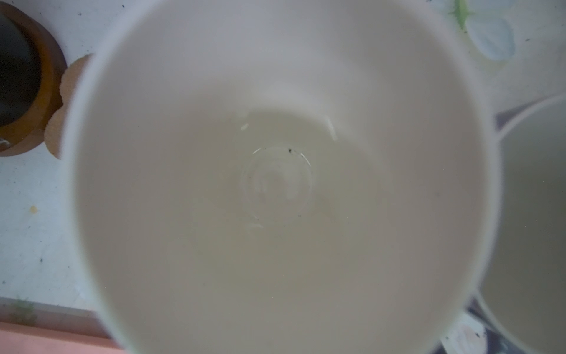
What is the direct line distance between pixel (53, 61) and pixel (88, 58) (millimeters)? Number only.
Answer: 24
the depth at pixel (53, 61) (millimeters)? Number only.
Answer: 152
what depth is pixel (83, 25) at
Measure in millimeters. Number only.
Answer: 158
